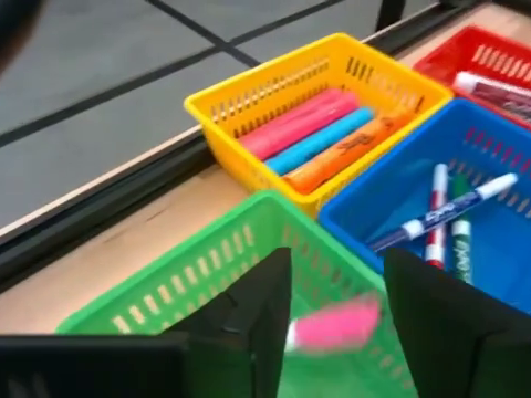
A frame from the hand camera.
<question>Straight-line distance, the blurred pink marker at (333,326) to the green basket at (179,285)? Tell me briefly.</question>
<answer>Roughly 2.9 inches in a straight line.</answer>
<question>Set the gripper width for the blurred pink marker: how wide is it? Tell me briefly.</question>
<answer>That'd be about 0.8 inches.</answer>
